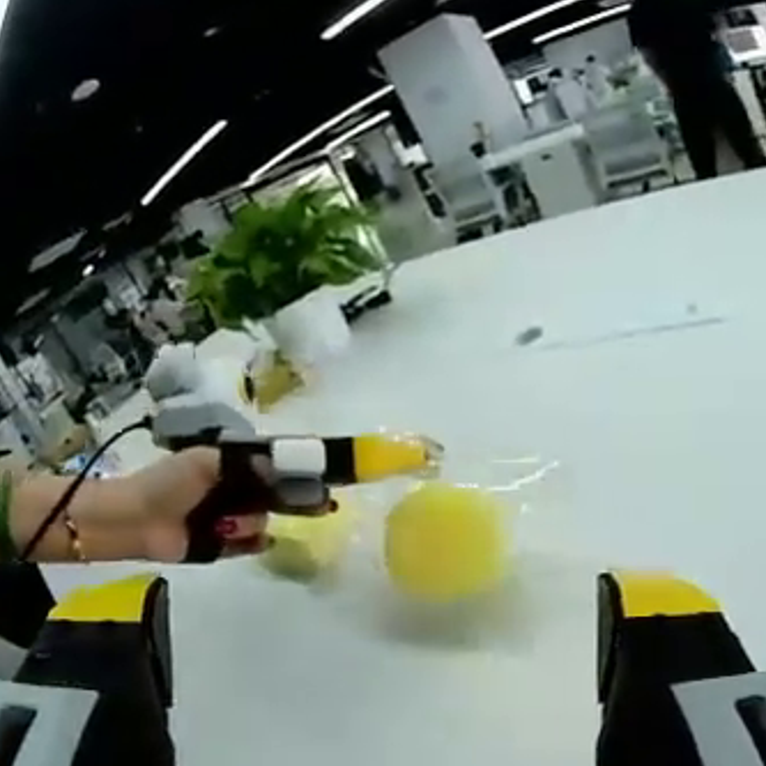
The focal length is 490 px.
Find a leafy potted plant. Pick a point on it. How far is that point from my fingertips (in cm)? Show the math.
Where the fingertips would meet: pixel (423, 567), depth ≈ 12.8 cm
Leafy potted plant: pixel (290, 249), depth ≈ 82.9 cm
Forward = object depth - fingertip depth = 82.9 - 12.8 = 70.1 cm
Right of the fingertips ≈ -17.3 cm
Down from the fingertips ≈ -26.7 cm
Distance = √(forward² + right² + down²) = √(70.1² + (-17.3)² + (-26.7)²) = 77.0 cm
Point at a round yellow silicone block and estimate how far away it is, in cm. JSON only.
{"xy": [442, 532], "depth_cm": 28.1}
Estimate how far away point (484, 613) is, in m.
0.286
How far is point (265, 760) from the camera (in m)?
0.239
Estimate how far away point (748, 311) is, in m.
0.399
